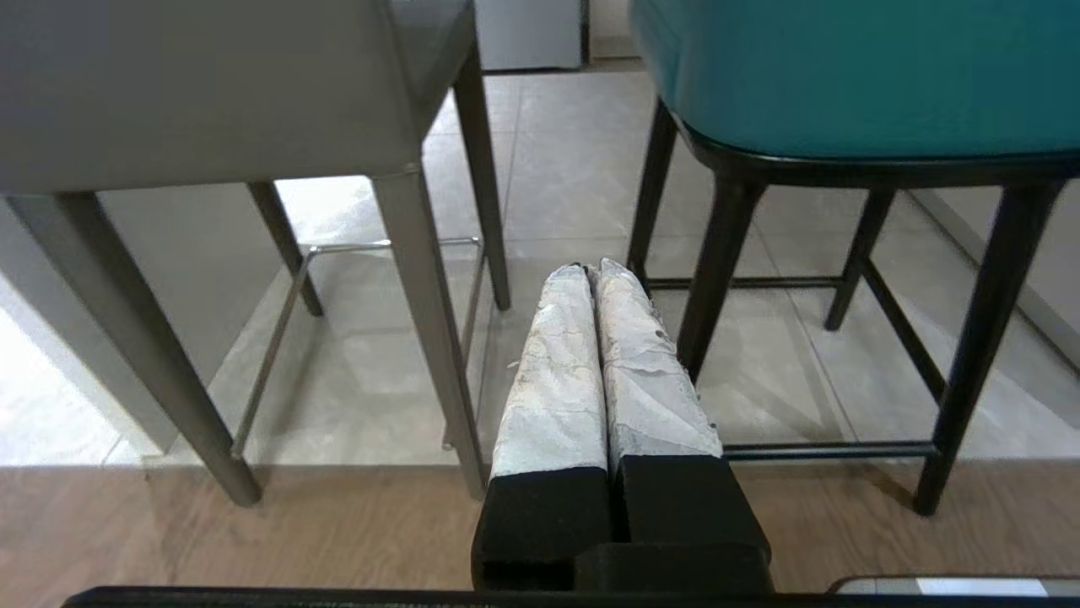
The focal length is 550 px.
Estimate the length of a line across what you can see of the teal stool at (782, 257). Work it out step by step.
Actual size ≈ 53.7 cm
Edge pixels: (628, 257), (1033, 257)
Size in pixels = 1033 - 628 = 405 px
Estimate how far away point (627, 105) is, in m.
1.913
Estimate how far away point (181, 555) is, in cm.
79.0
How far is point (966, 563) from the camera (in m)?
0.737
